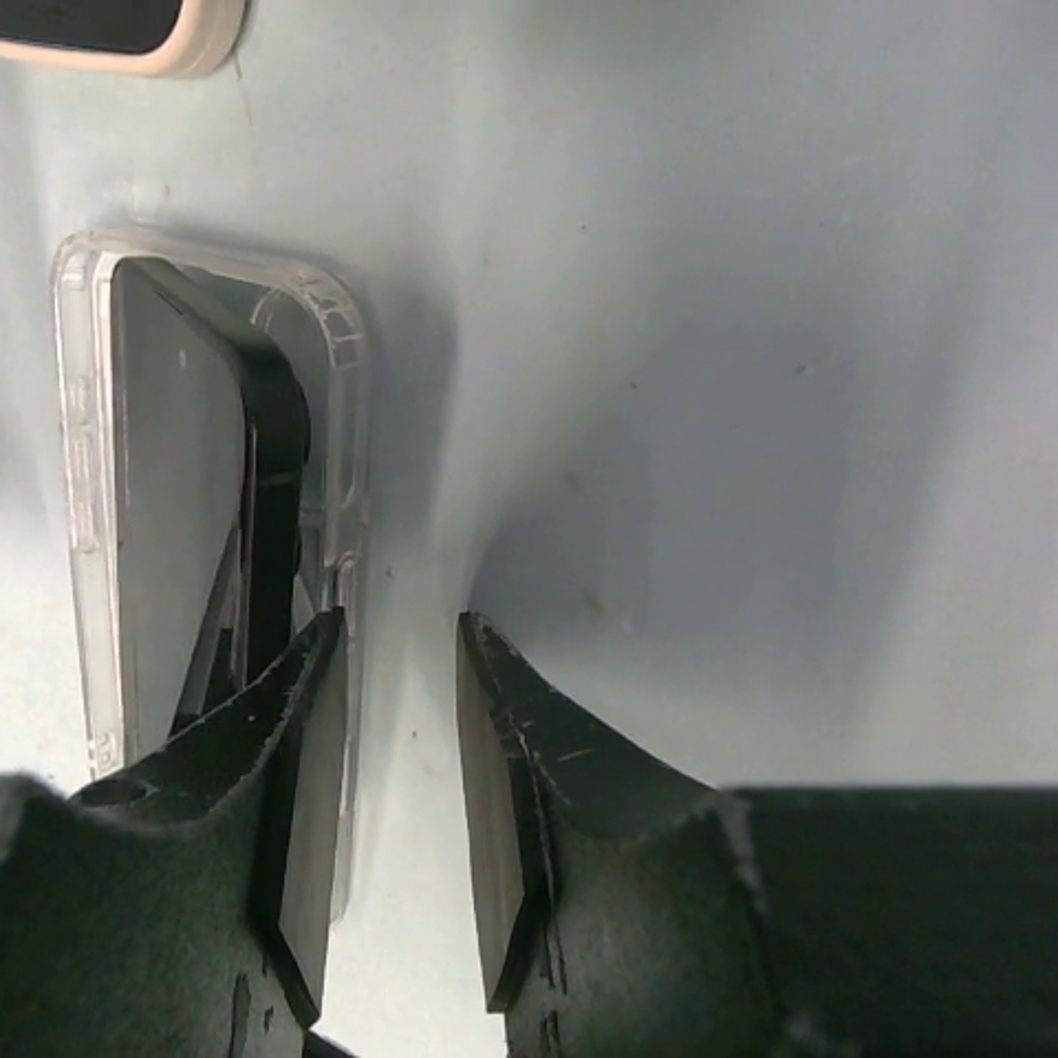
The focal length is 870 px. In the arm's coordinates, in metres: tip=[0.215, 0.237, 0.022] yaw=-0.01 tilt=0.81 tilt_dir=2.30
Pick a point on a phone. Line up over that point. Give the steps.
Phone: pixel (150, 38)
Where the gripper would land: (424, 618)
Gap right in the image ≈ -0.042 m
Gap up in the image ≈ 0.096 m
Image right, in the arm's axes = (cos(yaw), sin(yaw)) = (cos(-0.01), sin(-0.01)) = (1.000, -0.010)
Image up, in the arm's axes = (-sin(yaw), cos(yaw)) = (0.010, 1.000)
Move = gap right × image right + gap up × image up = -0.042 × (1.000, -0.010) + 0.096 × (0.010, 1.000) = (-0.041, 0.096) m
Goal = tip + move = (0.215, 0.237) + (-0.041, 0.096) = (0.174, 0.333) m
Distance to move = √((-0.041)² + 0.096²) = 0.104 m
Already lined up (within 0.02 m)? 0.104 ≥ 0.02, so no
